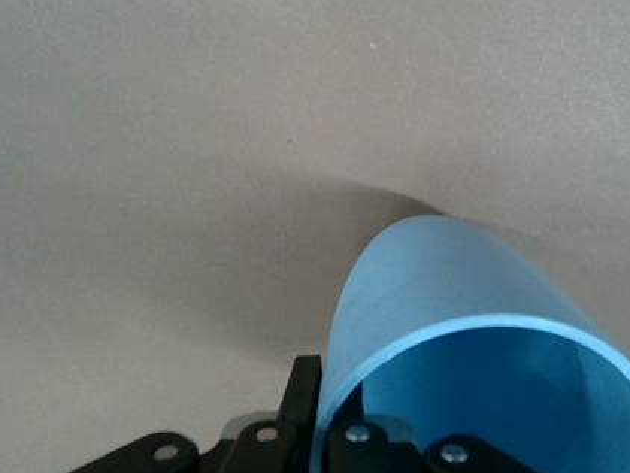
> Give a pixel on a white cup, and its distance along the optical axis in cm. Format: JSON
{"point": null, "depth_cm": null}
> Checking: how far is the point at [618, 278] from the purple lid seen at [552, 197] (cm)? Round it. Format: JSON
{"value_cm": null}
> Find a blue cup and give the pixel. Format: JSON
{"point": [478, 385]}
